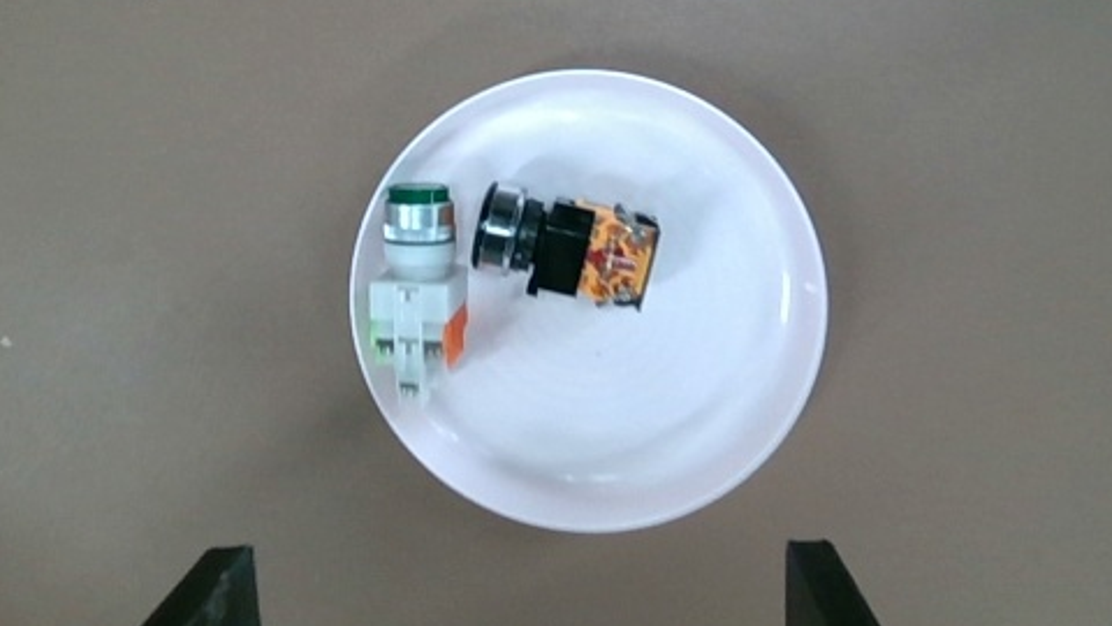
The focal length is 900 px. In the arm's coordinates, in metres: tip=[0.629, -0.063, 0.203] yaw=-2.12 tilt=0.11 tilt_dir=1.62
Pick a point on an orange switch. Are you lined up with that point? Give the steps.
Orange switch: at (575, 253)
Where the gripper would land: (587, 310)
Gap right in the picture ≈ -0.005 m
Gap up in the picture ≈ 0.022 m
Picture right, in the arm's axes = (cos(yaw), sin(yaw)) = (cos(-2.12), sin(-2.12)) = (-0.522, -0.853)
Picture up, in the arm's axes = (-sin(yaw), cos(yaw)) = (0.853, -0.522)
Move = gap right × picture right + gap up × picture up = -0.005 × (-0.522, -0.853) + 0.022 × (0.853, -0.522) = (0.021, -0.007) m
Goal = tip + move = (0.629, -0.063) + (0.021, -0.007) = (0.650, -0.070) m
Length of the move = √(0.021² + (-0.007)²) = 0.022 m
Lined up (within 0.02 m)? 0.022 ≥ 0.02, so no
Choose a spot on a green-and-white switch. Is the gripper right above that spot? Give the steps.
Green-and-white switch: at (411, 295)
Where the gripper would land: (587, 310)
Gap right in the picture ≈ -0.066 m
Gap up in the picture ≈ 0.006 m
Picture right, in the arm's axes = (cos(yaw), sin(yaw)) = (cos(-2.12), sin(-2.12)) = (-0.522, -0.853)
Picture up, in the arm's axes = (-sin(yaw), cos(yaw)) = (0.853, -0.522)
Move = gap right × picture right + gap up × picture up = -0.066 × (-0.522, -0.853) + 0.006 × (0.853, -0.522) = (0.040, 0.053) m
Goal = tip + move = (0.629, -0.063) + (0.040, 0.053) = (0.669, -0.010) m
Length of the move = √(0.040² + 0.053²) = 0.066 m
Lined up (within 0.02 m)? 0.066 ≥ 0.02, so no
